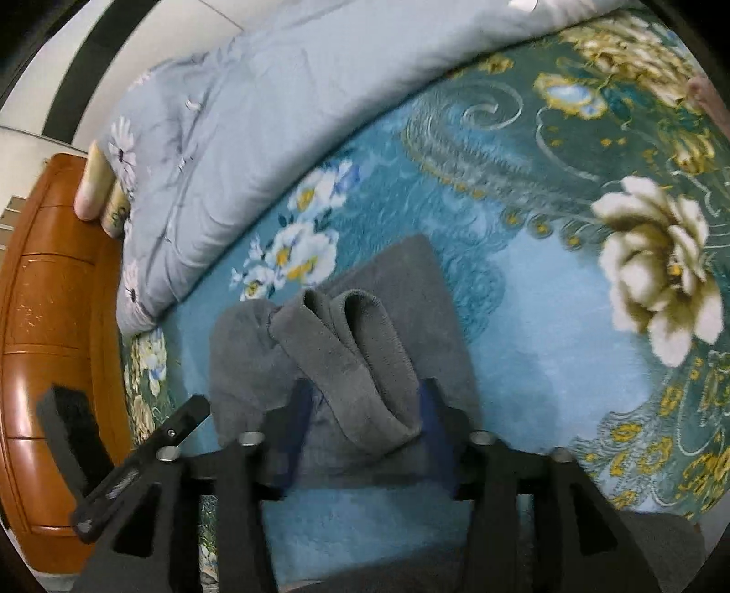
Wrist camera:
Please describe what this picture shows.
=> A wrist or hand-held camera looks down past black gripper jaws at a partly folded grey cloth on a blue floral bed covering, with a pale floral quilt or pillow and a brown padded headboard nearby.
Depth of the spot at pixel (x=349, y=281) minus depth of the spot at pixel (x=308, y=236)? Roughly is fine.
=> approximately -2 in
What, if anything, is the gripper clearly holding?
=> Nothing is clearly held; the jaws are near the grey cloth
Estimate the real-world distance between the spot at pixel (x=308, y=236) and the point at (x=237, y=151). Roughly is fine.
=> approximately 8 in
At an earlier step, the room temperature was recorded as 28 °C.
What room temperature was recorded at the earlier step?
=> 28 °C
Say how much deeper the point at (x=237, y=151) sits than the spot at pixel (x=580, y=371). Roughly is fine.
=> approximately 8 in
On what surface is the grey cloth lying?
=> A blue floral bed covering
